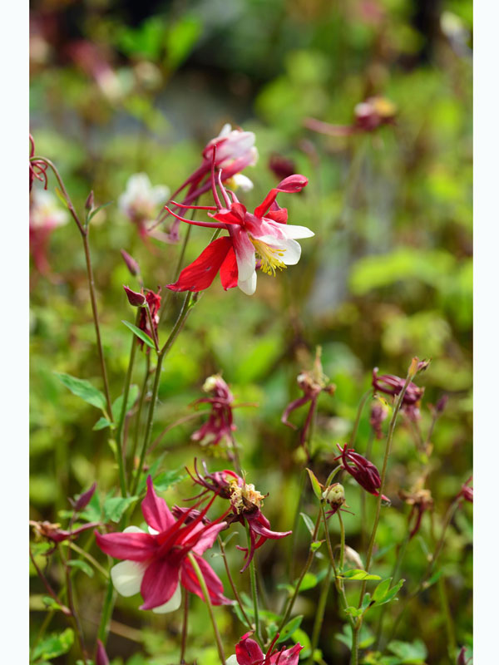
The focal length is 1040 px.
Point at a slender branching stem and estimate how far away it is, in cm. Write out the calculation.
Pixel: (301, 576)
Opposite edges: (279, 632), (320, 512)
Span in the image = sqrt((320 - 279)^2 + (632 - 512)^2) = 127 px
Actual span: about 5.2 cm
Distance = focal length * actual span / span in the image = 1040 * 5.2 / 127 = 42.6 cm
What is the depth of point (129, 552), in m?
0.388
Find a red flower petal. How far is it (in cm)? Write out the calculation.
Pixel: (203, 267)
Opposite edges: (180, 290), (230, 239)
Span in the image = sqrt((230 - 180)^2 + (290 - 239)^2) = 71 px
Actual span: about 2.7 cm
Distance = focal length * actual span / span in the image = 1040 * 2.7 / 71 = 39.5 cm
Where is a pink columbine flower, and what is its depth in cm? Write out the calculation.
Pixel: (244, 240)
Opposite edges: (173, 290), (306, 184)
Span in the image = sqrt((306 - 173)^2 + (290 - 184)^2) = 170 px
Actual span: about 6.5 cm
Distance = focal length * actual span / span in the image = 1040 * 6.5 / 170 = 39.8 cm
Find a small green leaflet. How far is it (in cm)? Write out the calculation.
Pixel: (83, 390)
Opposite edges: (54, 371), (106, 405)
Span in the image = sqrt((106 - 54)^2 + (405 - 371)^2) = 62 px
Actual span: about 2.8 cm
Distance = focal length * actual span / span in the image = 1040 * 2.8 / 62 = 47.0 cm
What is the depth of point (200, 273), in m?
0.398
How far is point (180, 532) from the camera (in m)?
0.389
